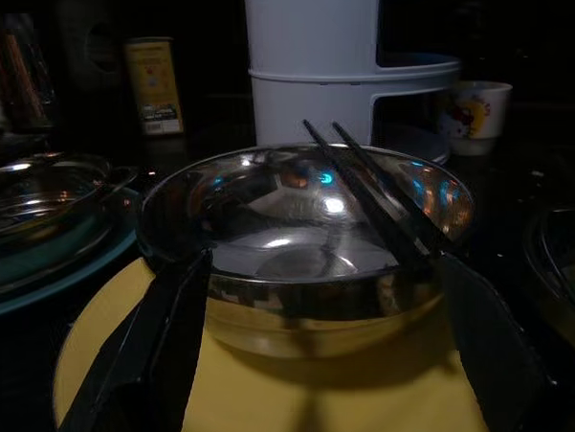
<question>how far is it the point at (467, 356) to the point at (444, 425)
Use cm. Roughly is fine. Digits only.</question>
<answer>8</answer>
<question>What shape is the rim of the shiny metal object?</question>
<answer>Round</answer>
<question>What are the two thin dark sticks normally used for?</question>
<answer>Picking up food</answer>
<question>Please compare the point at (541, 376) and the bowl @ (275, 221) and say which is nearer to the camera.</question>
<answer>point at (541, 376)</answer>
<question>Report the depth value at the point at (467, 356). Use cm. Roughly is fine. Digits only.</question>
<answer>9</answer>
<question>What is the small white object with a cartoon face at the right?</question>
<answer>A cup</answer>
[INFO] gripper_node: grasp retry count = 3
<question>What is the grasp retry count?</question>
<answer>3</answer>
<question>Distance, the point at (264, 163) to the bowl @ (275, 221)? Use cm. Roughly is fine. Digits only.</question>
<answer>4</answer>
